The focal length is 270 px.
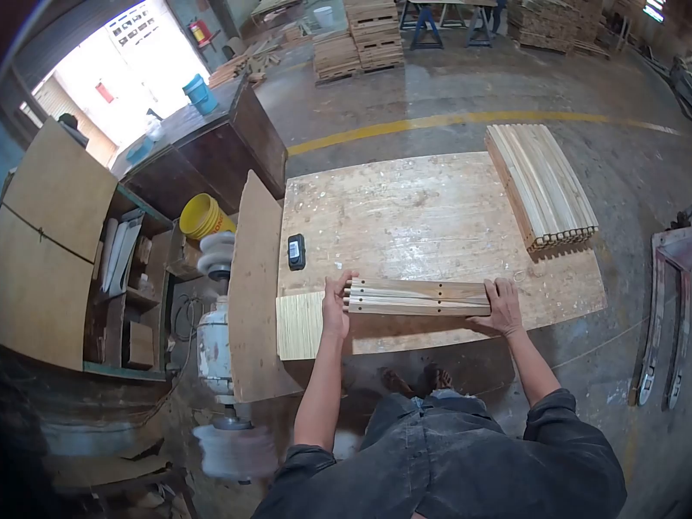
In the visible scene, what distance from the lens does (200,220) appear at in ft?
5.096

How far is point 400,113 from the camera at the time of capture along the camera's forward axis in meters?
2.045

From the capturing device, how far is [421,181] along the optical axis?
782 millimetres

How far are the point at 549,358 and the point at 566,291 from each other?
103.3 centimetres

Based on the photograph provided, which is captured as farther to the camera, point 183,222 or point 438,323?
point 183,222

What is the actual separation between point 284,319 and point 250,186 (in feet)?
1.228

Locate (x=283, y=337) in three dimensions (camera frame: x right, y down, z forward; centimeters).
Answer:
(-17.7, 21.7, 70.4)

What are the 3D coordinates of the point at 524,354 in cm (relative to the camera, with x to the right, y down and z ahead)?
(35.3, 19.7, 42.2)

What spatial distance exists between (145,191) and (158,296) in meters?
0.775

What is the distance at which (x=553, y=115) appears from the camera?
1648 mm

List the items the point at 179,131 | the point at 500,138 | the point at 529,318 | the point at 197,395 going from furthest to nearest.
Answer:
1. the point at 197,395
2. the point at 179,131
3. the point at 500,138
4. the point at 529,318

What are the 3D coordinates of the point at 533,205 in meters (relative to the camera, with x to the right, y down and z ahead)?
(0.511, -0.147, 0.589)

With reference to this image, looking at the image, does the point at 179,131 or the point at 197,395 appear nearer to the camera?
the point at 179,131

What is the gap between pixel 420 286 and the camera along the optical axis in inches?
23.55

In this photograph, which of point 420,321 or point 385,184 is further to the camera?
point 385,184

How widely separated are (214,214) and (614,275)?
9.225 ft

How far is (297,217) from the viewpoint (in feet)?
2.758

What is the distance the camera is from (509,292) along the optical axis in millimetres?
547

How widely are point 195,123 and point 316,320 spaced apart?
1439 millimetres

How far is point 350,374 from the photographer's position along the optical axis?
1.376 metres

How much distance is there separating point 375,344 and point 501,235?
0.464 metres

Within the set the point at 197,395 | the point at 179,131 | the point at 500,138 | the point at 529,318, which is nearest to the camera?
the point at 529,318

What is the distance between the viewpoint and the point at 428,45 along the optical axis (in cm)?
232.5
